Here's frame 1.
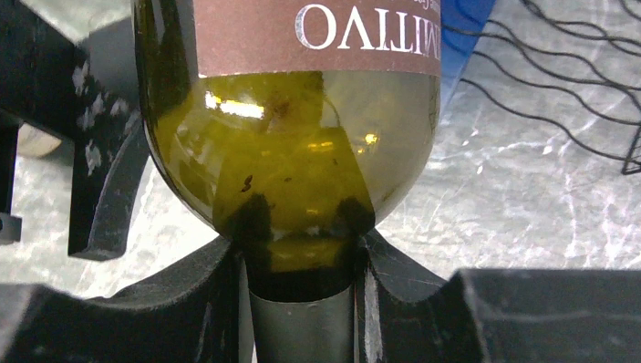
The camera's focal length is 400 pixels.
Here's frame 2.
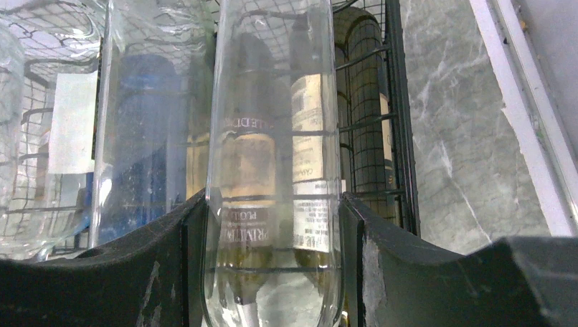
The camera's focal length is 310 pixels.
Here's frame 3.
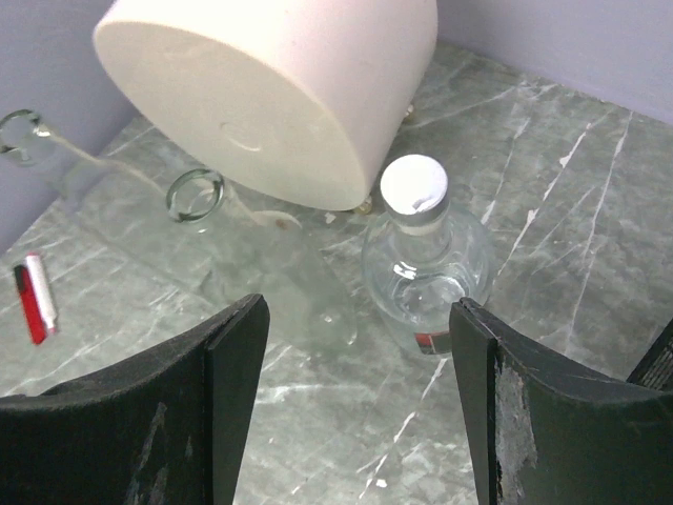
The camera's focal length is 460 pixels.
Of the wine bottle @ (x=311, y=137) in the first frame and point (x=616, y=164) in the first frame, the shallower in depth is the wine bottle @ (x=311, y=137) in the first frame.
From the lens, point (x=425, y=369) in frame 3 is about 40.6 cm away.
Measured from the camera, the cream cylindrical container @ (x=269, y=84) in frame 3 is 29.5 cm away.
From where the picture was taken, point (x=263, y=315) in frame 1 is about 10.8 cm away.
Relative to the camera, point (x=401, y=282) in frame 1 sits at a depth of 8.0 cm.
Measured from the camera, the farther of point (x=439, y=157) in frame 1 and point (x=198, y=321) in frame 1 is point (x=439, y=157) in frame 1.
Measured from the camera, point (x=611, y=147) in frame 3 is 44.4 cm away.
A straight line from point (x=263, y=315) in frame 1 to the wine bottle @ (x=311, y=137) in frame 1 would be 5.3 cm long.
